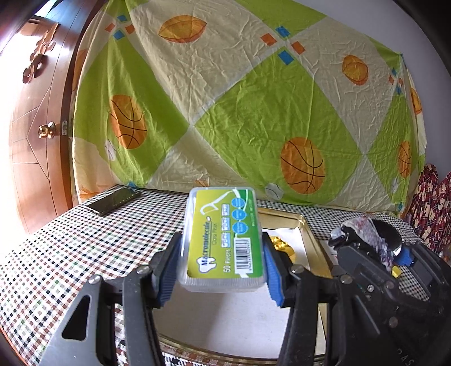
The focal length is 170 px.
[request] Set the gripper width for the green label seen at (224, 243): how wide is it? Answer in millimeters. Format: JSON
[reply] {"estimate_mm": 43}
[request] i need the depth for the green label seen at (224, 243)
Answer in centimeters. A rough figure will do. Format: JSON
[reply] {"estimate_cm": 10}
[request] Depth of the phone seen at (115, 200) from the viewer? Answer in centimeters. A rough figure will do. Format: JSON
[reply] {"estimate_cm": 39}
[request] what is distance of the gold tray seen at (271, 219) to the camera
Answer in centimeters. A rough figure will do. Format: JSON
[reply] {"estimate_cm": 34}
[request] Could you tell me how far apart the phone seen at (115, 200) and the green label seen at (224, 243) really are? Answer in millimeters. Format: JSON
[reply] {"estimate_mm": 397}
